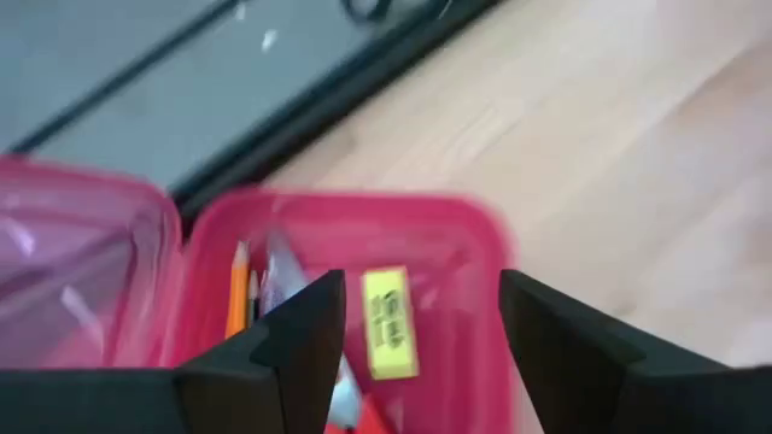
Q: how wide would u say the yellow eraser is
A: 0.022 meters.
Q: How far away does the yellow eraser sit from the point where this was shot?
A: 0.180 meters.
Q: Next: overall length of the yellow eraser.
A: 0.051 meters.
